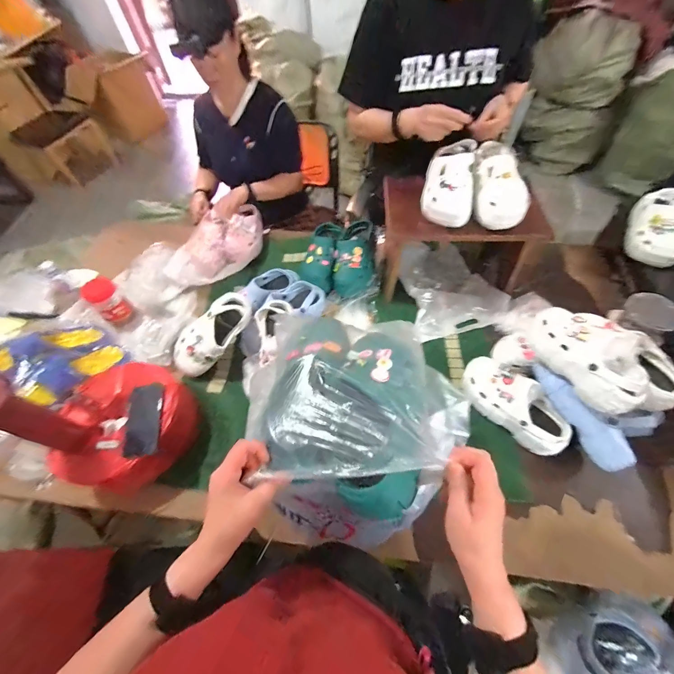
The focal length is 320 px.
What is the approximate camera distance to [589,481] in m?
0.749

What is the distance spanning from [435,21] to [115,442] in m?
1.271

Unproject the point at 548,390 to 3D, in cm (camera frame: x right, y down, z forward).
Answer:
(48.4, 12.1, 74.1)

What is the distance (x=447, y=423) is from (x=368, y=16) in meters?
0.975

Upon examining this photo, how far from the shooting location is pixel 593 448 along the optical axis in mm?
707

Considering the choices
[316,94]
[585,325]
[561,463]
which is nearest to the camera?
[585,325]

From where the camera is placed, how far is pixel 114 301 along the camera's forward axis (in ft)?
3.234

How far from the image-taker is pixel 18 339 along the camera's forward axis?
83.4cm

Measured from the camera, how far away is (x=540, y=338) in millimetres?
734

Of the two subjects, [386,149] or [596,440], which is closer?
[596,440]

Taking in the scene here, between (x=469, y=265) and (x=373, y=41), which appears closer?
(x=373, y=41)

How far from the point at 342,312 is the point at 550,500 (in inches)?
27.85

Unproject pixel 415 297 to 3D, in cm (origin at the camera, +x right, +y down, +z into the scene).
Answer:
(23.6, -12.0, 97.4)

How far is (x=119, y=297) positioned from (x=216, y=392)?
43.3cm

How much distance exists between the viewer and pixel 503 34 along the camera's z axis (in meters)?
0.834

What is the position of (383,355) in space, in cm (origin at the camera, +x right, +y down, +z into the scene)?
(6.9, 2.7, 47.9)

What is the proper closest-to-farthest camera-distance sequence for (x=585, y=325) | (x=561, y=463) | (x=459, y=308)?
(x=585, y=325) < (x=561, y=463) < (x=459, y=308)

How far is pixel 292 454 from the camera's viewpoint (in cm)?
40.4

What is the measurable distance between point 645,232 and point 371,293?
0.816 meters

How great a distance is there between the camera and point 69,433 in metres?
0.707

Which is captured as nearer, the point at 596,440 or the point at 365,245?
the point at 596,440

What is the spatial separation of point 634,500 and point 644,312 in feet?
1.536

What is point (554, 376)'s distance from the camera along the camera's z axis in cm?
72.6
